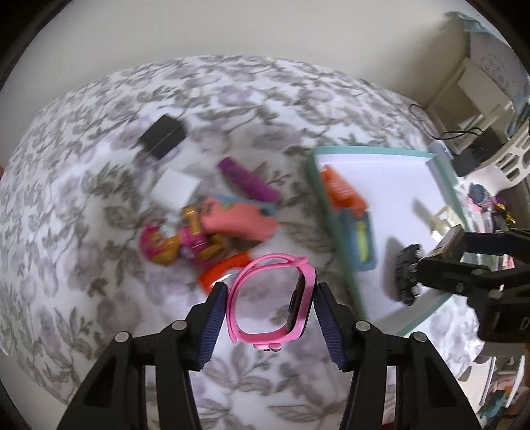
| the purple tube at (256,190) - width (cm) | 2.1 |
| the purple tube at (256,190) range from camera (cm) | 20.2 |
